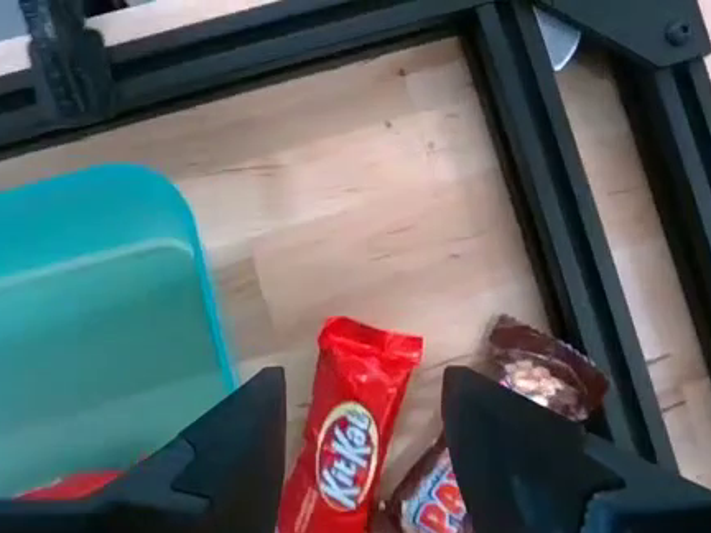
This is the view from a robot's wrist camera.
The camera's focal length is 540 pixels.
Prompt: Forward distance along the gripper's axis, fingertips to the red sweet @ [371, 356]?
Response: 3 inches.

